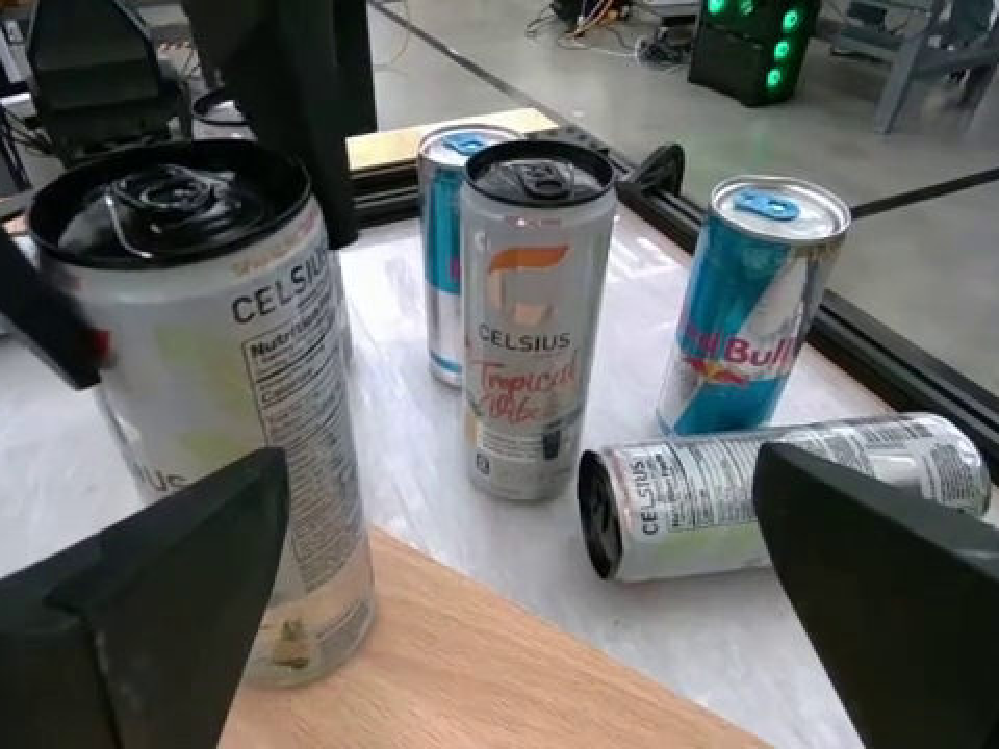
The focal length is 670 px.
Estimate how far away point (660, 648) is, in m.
0.267
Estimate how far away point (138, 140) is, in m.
0.417
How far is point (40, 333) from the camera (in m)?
0.115
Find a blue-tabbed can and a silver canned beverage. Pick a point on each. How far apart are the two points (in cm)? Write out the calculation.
Blue-tabbed can: pixel (450, 144), depth ≈ 32.0 cm
Silver canned beverage: pixel (538, 196), depth ≈ 23.4 cm
Offset across the image ≈ 5.6 cm
Depth offset = 32.0 − 23.4 = 8.6 cm
Total distance = √(offset across the image² + depth offset²) = √(5.6² + 8.6²) = 10.3 cm
